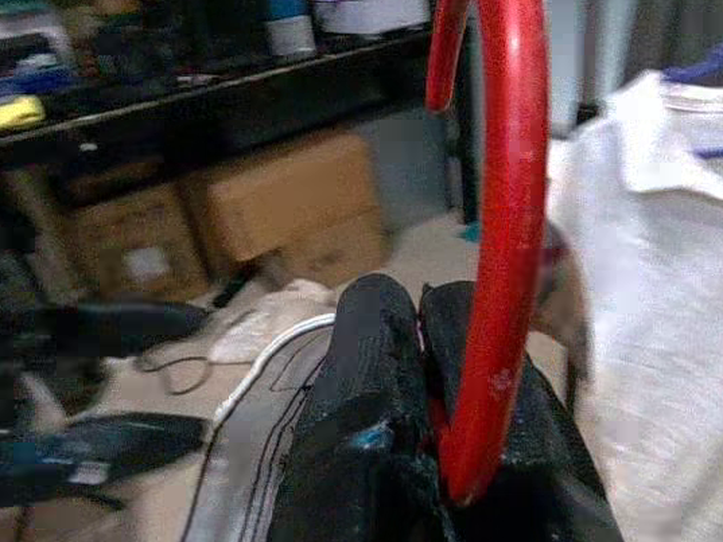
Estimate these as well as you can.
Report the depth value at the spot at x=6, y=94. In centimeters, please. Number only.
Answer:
126.9
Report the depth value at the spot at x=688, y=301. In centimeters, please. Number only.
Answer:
44.0
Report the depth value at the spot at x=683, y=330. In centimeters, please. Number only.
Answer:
44.6
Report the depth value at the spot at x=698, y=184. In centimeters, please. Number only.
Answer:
40.1
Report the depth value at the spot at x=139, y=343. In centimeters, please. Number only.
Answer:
25.4
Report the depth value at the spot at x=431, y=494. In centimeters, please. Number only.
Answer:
6.1
